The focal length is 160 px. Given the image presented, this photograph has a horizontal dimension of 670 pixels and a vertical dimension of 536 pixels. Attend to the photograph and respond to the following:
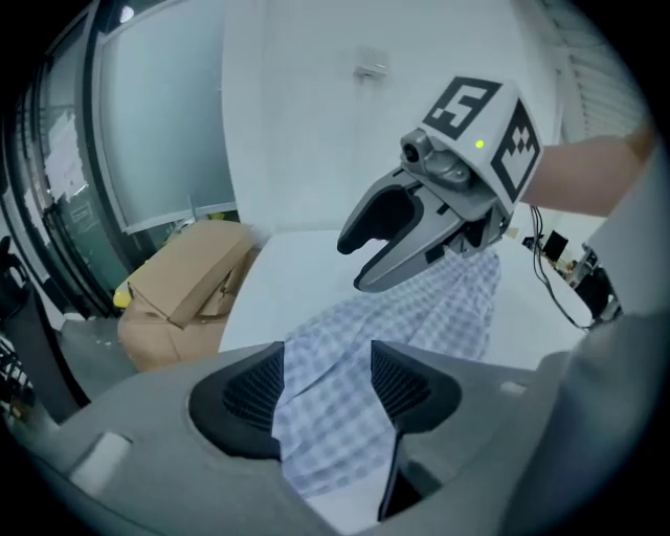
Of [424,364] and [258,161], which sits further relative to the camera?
[258,161]

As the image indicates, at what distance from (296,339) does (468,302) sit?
0.34 m

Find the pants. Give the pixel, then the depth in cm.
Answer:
[441, 314], 23.7 cm

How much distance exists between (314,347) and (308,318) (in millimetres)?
52

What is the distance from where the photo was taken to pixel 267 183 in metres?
0.38

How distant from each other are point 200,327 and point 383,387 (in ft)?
1.19

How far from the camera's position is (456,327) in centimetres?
21.4

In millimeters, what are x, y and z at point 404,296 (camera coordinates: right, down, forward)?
(138, 58, 278)

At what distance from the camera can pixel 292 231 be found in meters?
0.49

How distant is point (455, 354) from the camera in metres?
0.18

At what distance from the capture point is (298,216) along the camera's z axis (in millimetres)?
466

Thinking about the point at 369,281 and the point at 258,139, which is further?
the point at 258,139

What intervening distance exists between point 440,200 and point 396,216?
0.204 feet

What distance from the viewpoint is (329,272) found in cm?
33.3

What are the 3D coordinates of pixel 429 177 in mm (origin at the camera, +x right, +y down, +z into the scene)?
(79, -71, 105)

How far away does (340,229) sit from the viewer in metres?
0.53

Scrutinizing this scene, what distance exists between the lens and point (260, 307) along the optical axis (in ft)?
0.84

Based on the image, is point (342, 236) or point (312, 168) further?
point (312, 168)
